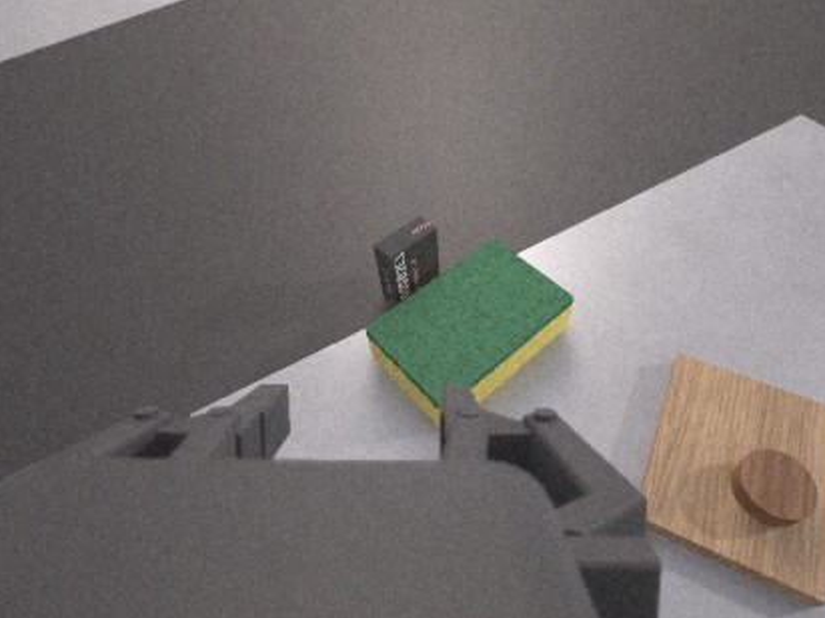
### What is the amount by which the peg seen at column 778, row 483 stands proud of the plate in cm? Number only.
1.3

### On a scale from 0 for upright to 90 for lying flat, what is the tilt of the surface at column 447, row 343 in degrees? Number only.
90

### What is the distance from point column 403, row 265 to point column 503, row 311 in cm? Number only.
6.9

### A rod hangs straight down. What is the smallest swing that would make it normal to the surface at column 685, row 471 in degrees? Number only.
0

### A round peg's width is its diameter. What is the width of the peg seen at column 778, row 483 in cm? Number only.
3.5

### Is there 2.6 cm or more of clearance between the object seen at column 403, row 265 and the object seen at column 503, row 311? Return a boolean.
False

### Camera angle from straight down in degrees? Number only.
37

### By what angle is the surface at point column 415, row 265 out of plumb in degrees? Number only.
0

